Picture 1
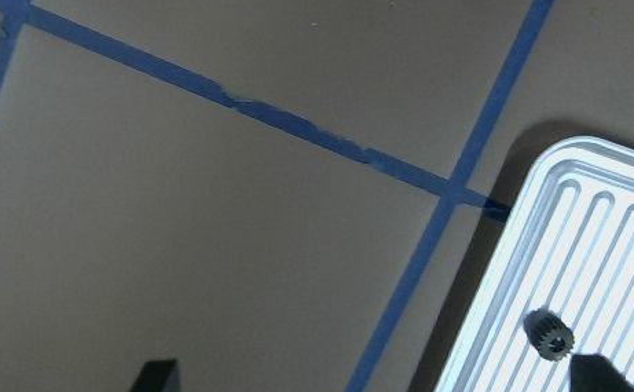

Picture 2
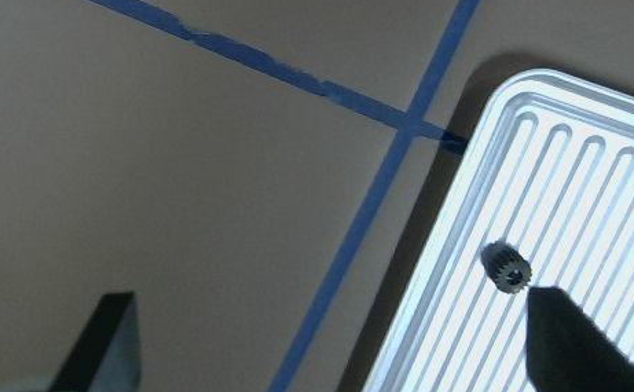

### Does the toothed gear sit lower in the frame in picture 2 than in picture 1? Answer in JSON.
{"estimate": "no"}

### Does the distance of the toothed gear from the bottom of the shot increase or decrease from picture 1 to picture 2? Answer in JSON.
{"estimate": "increase"}

